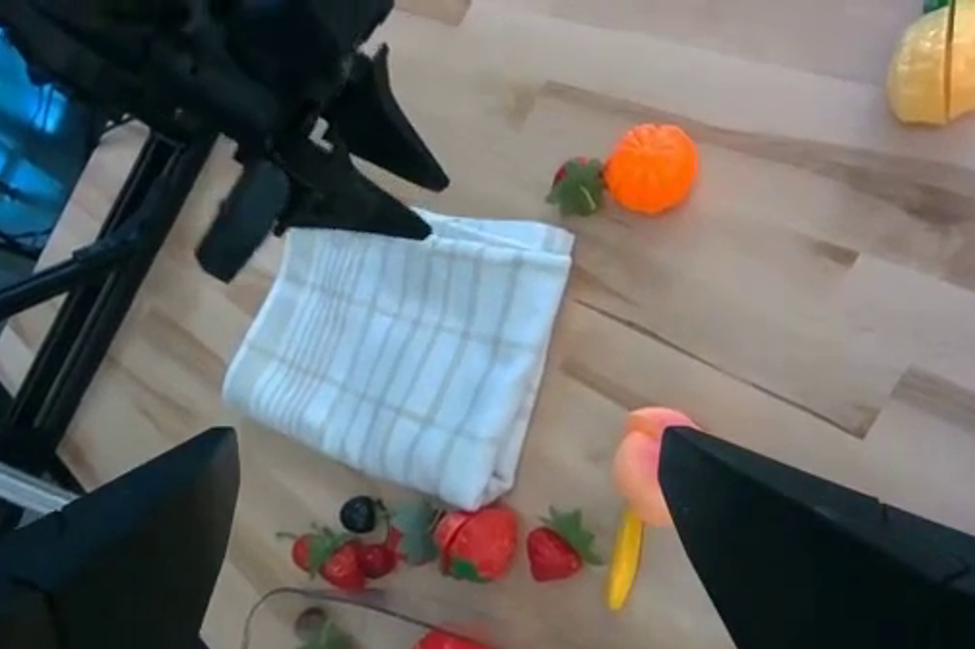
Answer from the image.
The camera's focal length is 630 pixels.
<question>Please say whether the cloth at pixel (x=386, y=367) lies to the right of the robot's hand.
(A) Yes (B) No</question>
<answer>B</answer>
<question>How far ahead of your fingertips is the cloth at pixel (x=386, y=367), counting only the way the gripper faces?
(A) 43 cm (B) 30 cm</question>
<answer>B</answer>
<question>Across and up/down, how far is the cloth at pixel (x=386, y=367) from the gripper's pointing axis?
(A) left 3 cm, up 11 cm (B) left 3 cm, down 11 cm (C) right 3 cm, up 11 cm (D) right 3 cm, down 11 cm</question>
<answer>B</answer>
